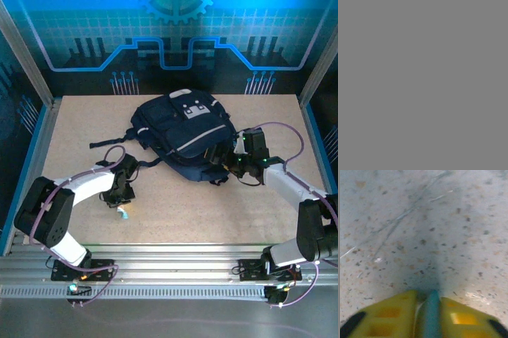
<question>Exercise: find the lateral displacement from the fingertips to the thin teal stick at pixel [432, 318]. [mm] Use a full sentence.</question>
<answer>To be in line with the thin teal stick at pixel [432, 318], the fingertips should slide 3 millimeters to the right.</answer>
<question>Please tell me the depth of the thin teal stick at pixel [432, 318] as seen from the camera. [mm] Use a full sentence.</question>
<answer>From the viewpoint of this photo, the thin teal stick at pixel [432, 318] is 73 millimeters away.</answer>
